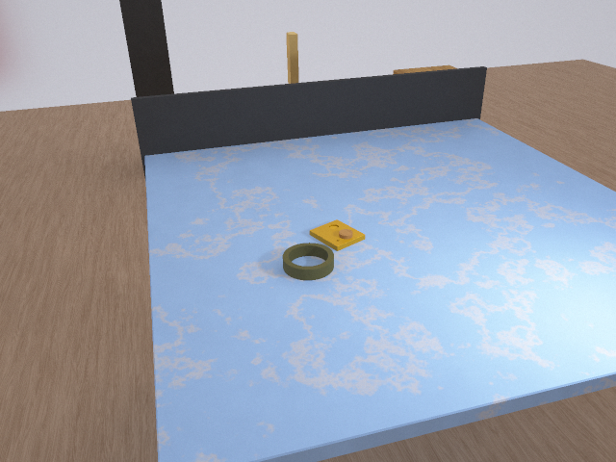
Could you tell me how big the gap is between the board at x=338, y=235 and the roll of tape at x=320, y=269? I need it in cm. 3.0
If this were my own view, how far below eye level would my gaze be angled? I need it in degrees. 29
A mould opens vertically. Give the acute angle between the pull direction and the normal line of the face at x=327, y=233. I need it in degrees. 1
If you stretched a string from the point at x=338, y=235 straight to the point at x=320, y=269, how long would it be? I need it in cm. 14.7
